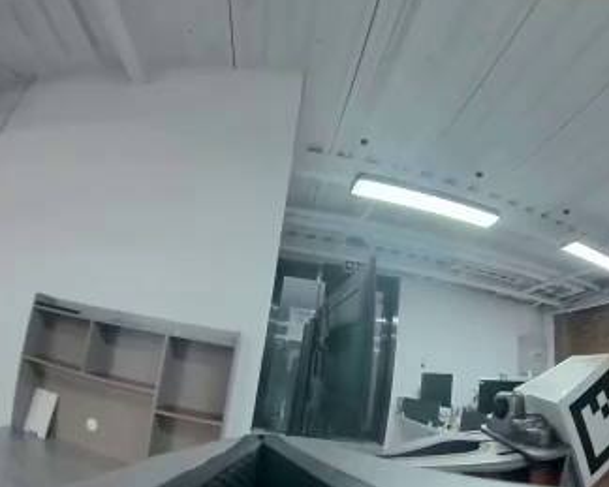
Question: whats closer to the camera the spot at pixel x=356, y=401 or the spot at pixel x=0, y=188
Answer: The spot at pixel x=356, y=401.

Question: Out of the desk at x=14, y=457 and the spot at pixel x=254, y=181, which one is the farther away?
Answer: The spot at pixel x=254, y=181.

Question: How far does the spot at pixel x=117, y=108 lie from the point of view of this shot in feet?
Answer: About 4.7ft.

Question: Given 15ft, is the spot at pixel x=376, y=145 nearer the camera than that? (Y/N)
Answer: Y.

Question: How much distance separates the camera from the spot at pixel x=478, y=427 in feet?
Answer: About 6.4ft.

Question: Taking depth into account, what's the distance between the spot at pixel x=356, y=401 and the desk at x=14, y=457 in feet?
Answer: About 4.2ft.

